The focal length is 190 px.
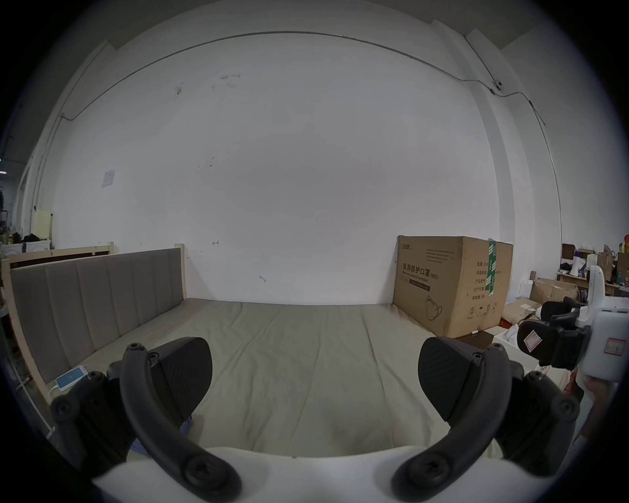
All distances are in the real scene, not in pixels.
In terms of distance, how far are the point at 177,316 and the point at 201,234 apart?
1.865 ft

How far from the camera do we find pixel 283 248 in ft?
3.87

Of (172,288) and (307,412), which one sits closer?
(307,412)

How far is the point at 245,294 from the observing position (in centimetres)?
117.4

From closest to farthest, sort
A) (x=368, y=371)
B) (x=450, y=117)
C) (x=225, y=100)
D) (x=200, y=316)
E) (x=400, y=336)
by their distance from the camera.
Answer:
(x=368, y=371) → (x=400, y=336) → (x=200, y=316) → (x=225, y=100) → (x=450, y=117)

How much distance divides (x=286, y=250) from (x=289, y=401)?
2.938 feet

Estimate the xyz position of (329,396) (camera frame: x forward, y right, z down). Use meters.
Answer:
(0.419, 0.041, 0.405)

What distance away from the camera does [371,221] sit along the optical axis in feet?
4.00

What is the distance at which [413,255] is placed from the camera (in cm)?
104.8

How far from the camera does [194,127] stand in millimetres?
1045

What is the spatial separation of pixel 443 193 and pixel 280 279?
4.703 feet

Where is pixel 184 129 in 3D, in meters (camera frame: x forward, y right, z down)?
(1.035, -1.037, -0.980)

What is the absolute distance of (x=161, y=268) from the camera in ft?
2.75

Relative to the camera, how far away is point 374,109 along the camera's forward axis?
1.16 meters

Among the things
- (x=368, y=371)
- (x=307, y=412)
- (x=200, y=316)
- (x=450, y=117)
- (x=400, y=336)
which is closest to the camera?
(x=307, y=412)

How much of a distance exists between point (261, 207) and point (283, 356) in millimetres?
886

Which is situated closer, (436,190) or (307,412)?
(307,412)

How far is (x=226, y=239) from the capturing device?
113.9cm

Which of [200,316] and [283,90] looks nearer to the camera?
[200,316]

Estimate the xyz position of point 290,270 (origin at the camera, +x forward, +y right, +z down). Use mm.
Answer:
(1192, -159, 118)

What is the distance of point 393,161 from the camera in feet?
3.94

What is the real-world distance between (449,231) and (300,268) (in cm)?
123.1

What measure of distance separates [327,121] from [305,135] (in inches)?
8.11
